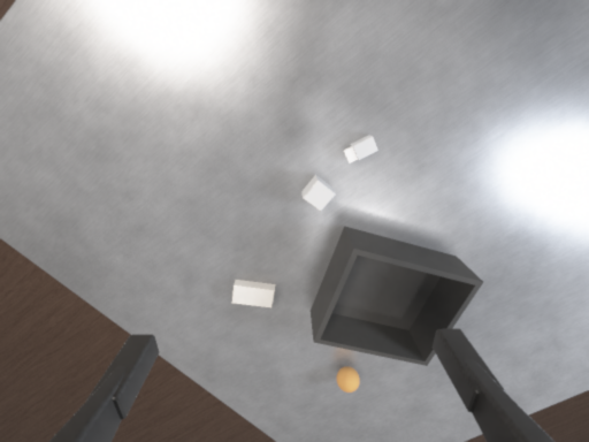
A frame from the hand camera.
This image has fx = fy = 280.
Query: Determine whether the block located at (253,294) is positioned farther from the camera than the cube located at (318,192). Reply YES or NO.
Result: YES
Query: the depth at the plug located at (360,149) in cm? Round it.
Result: 34 cm
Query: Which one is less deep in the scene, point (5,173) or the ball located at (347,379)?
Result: point (5,173)
